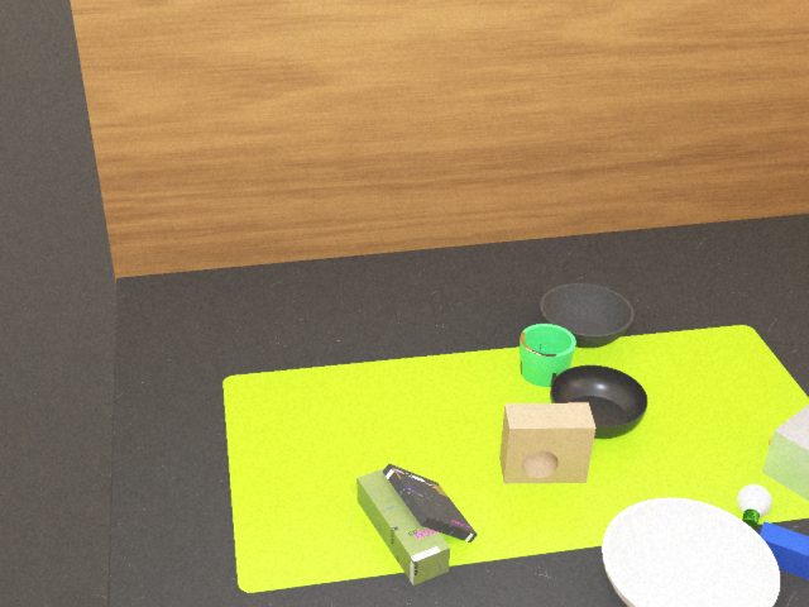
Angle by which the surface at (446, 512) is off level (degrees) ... 42 degrees
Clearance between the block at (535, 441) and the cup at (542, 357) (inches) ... 4.2 in
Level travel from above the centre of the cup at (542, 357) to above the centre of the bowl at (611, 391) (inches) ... 3.5 in
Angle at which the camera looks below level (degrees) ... 34 degrees
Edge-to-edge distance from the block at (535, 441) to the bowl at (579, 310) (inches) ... 6.1 in
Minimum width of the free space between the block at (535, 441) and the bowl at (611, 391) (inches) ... 0.5 in
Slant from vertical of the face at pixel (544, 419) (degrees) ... 90 degrees
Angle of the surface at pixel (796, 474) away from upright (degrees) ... 0 degrees
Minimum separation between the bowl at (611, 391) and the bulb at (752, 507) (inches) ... 4.6 in
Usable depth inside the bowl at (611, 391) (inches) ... 1.1 in
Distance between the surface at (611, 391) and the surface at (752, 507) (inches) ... 8.0 in
